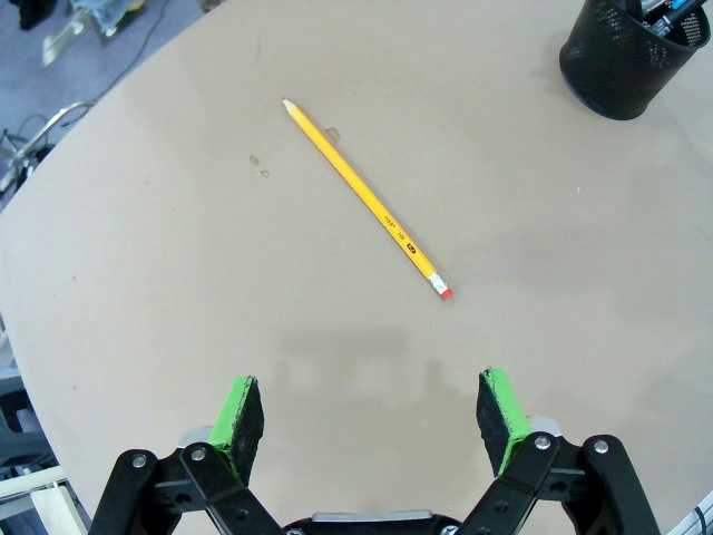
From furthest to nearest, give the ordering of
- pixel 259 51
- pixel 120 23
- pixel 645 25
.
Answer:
pixel 120 23 → pixel 259 51 → pixel 645 25

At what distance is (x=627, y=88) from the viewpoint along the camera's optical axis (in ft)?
0.664

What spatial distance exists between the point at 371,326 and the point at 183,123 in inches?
8.44

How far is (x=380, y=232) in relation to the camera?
252mm

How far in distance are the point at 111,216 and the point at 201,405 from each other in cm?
16.7

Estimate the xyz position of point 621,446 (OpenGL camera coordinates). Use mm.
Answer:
(72, -47, -86)

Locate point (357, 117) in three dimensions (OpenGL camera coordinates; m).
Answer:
(0.001, 0.107, -0.265)

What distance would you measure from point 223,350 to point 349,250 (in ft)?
0.353

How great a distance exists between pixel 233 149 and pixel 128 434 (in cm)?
23.2

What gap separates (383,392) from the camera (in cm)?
24.0

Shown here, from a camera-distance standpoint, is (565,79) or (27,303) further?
(27,303)

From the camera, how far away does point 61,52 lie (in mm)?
1439

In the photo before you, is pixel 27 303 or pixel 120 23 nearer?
pixel 27 303

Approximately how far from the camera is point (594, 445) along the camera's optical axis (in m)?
0.089

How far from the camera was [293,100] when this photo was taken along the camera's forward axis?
0.897ft

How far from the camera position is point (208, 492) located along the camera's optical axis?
0.081m

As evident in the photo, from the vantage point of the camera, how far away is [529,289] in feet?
0.771

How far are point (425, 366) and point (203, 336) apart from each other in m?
0.149

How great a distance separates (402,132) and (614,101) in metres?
0.155

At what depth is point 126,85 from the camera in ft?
0.990

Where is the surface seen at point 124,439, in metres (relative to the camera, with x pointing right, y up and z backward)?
(-0.182, -0.130, -0.262)

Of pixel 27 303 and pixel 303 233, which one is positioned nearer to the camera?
pixel 303 233

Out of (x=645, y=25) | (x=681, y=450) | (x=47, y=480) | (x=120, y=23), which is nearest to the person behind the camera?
(x=645, y=25)
